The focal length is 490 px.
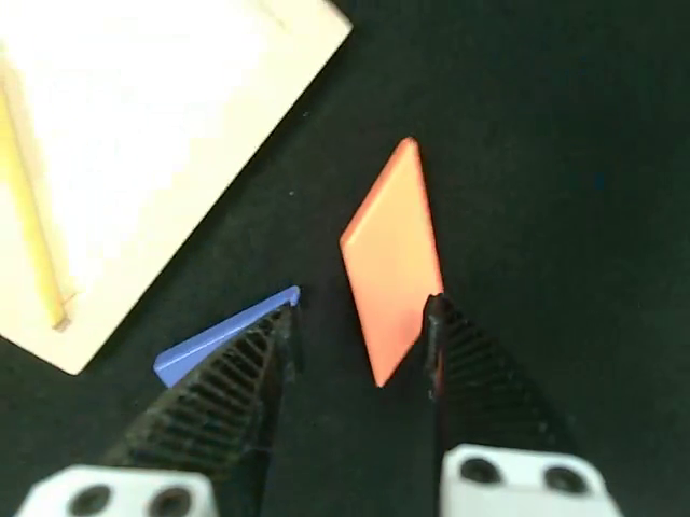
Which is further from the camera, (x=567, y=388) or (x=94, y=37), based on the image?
(x=567, y=388)

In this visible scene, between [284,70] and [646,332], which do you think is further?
[646,332]

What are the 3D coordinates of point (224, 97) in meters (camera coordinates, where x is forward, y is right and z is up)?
(0.128, -0.030, 0.040)

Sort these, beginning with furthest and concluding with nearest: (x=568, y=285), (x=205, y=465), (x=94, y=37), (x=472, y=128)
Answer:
(x=568, y=285)
(x=472, y=128)
(x=94, y=37)
(x=205, y=465)

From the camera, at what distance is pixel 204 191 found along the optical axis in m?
0.135

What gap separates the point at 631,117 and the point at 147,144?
14.0 centimetres

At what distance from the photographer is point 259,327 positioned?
11.8 cm

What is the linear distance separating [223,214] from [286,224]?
0.059 ft

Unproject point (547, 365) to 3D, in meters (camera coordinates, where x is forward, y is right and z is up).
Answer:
(0.173, 0.073, -0.040)

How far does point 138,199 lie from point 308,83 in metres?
0.056

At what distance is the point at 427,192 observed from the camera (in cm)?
14.6

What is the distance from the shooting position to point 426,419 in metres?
0.174

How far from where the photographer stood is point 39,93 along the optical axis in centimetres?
12.2

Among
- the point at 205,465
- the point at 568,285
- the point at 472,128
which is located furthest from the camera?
the point at 568,285

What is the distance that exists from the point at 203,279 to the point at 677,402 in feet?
0.597

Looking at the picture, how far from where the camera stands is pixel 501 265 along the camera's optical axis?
15.8 centimetres

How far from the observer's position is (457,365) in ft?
0.337

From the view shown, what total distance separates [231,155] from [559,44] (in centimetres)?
9.6

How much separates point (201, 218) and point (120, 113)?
3.3 cm

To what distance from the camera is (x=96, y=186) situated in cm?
13.1

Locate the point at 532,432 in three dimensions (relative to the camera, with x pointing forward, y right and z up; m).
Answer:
(0.085, 0.033, -0.031)

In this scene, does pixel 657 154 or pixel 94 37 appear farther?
pixel 657 154

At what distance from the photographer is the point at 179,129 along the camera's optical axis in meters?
0.129
